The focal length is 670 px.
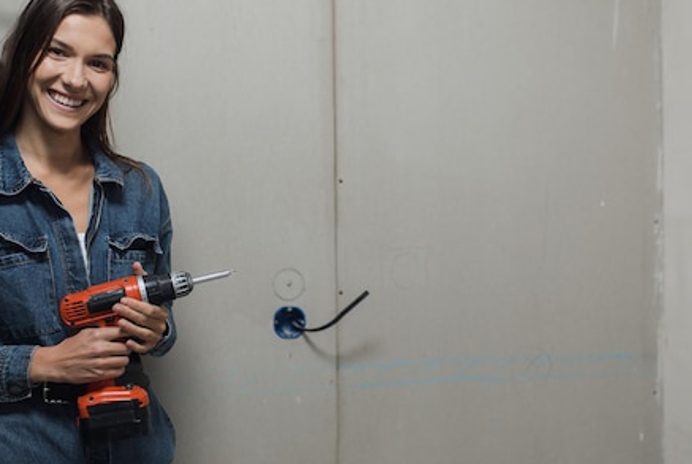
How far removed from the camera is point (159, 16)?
4.98 feet

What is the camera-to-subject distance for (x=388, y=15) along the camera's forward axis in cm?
163

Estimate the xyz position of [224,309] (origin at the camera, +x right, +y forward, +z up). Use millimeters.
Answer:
(-289, 1574, -183)

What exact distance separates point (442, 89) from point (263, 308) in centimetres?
69

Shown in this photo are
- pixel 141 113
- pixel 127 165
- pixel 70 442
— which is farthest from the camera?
pixel 141 113

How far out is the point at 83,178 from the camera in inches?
47.1

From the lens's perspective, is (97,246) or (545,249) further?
(545,249)

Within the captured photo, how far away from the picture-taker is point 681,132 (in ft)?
5.69

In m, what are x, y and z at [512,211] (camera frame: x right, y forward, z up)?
(0.41, 1.71, 0.05)

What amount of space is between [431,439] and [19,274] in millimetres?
1069

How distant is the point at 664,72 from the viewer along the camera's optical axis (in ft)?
5.86

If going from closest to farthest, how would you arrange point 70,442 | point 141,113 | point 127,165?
point 70,442
point 127,165
point 141,113

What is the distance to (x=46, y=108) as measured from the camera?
44.0 inches

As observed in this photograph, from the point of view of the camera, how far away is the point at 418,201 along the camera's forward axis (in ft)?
5.45

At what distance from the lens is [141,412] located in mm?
1051

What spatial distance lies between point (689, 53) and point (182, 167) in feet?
4.12

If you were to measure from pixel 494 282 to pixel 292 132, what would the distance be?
2.06ft

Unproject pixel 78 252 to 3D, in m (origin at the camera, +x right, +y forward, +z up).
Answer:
(-0.45, 1.10, -0.03)

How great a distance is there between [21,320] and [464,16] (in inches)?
48.1

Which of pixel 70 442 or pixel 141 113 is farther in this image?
pixel 141 113

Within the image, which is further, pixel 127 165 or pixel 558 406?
pixel 558 406

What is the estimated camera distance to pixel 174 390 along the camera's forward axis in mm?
1552

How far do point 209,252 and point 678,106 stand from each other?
121 cm
